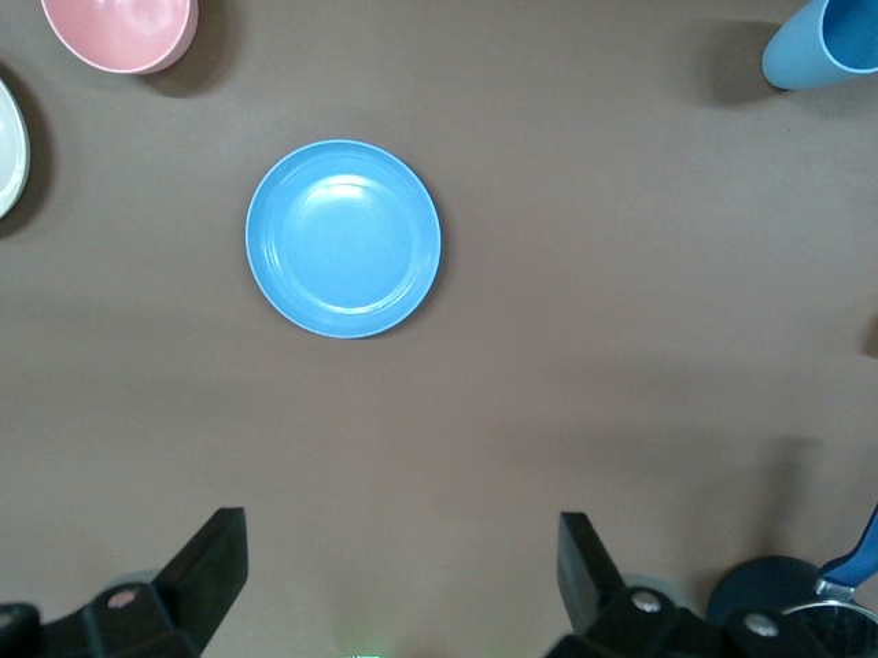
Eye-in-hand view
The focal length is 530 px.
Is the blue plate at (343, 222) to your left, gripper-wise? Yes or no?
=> Yes.
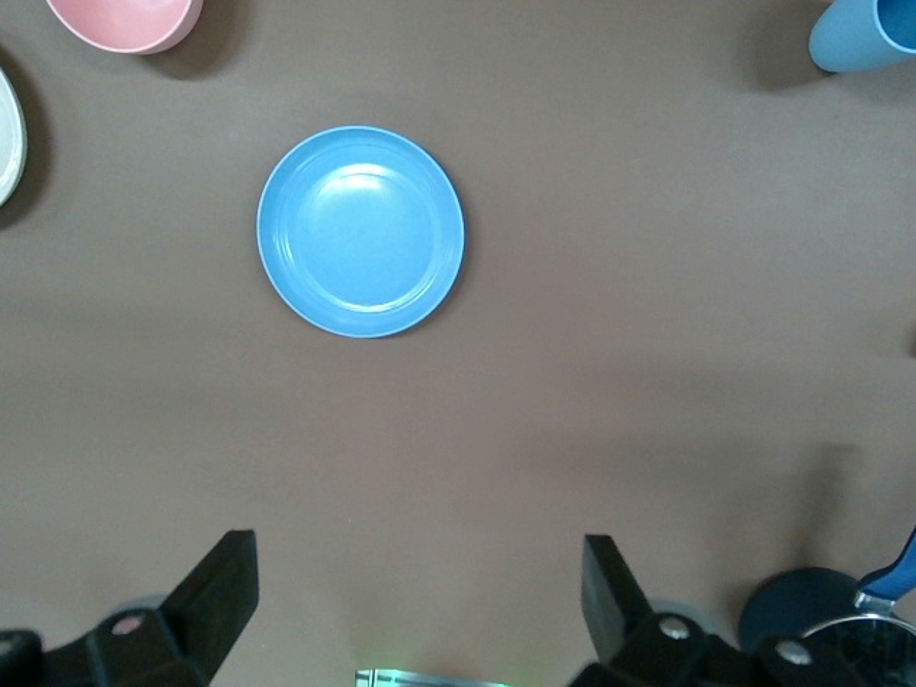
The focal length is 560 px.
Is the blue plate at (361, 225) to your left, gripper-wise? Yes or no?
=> Yes.
